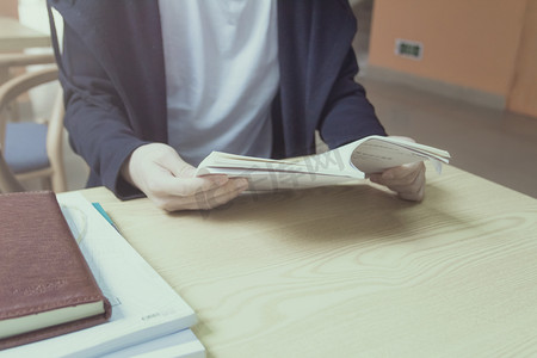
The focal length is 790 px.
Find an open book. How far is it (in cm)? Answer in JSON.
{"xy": [322, 165], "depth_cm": 110.2}
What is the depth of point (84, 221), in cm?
105.2
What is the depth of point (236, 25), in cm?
153.3
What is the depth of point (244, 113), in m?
1.584
